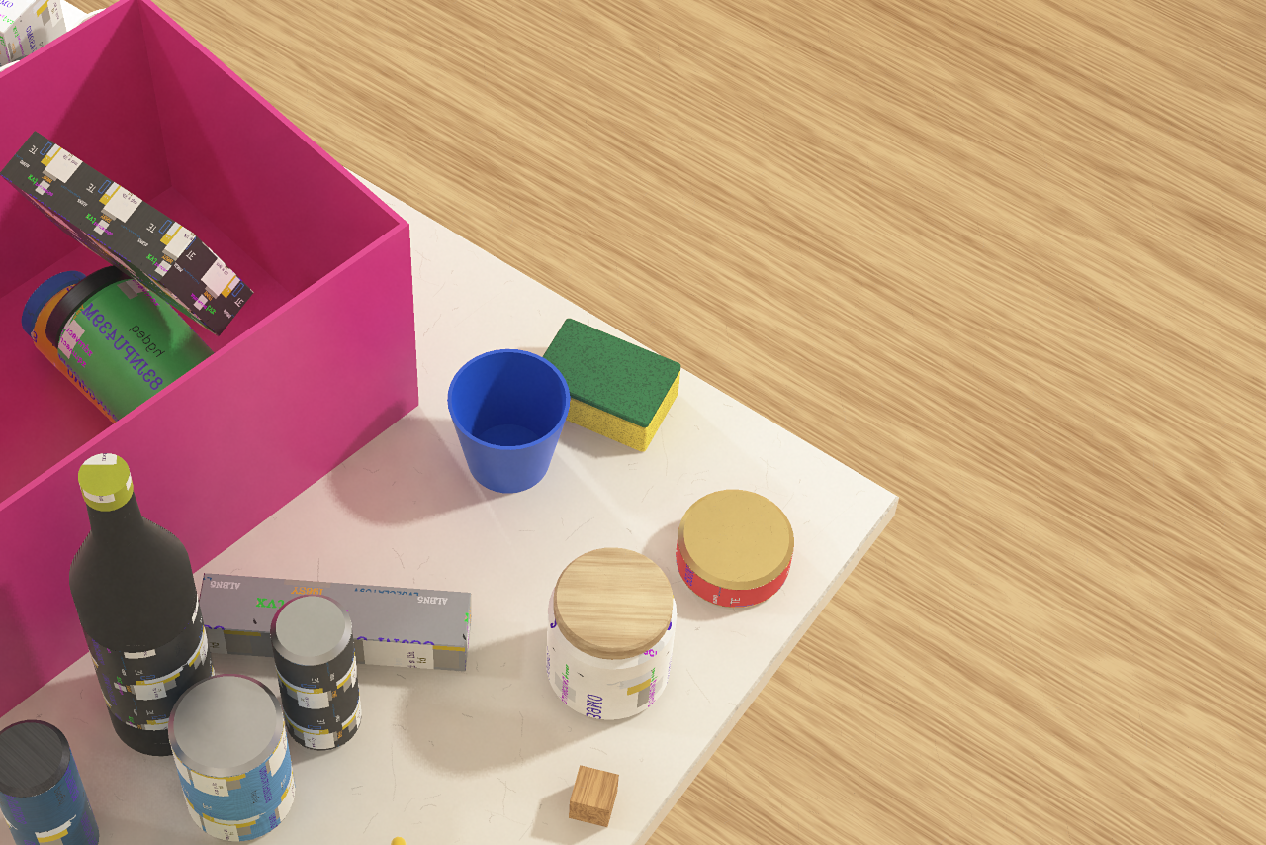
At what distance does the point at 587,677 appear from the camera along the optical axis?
1.564 m

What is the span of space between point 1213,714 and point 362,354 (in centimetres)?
116.4

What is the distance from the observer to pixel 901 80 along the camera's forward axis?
9.488 ft

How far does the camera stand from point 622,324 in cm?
265.8

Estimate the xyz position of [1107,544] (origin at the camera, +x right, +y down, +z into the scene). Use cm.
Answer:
(52.1, 13.4, 252.0)

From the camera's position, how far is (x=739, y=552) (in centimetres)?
165.8

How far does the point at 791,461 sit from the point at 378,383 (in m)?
0.319

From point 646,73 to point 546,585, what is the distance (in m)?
1.327

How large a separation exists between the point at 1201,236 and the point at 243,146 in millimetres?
1447

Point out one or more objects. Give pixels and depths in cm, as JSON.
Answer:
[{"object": "bottle", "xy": [135, 609], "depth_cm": 142.6}]

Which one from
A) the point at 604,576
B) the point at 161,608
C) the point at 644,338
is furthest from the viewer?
the point at 644,338

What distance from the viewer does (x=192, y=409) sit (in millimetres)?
1524

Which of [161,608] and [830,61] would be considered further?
[830,61]

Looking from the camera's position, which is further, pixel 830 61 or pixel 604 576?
pixel 830 61

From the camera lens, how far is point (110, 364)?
1.595 m

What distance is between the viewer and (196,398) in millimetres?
1519

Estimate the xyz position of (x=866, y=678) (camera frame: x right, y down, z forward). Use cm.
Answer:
(24.6, 26.9, 241.4)

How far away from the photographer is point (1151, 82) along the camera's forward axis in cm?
291.0
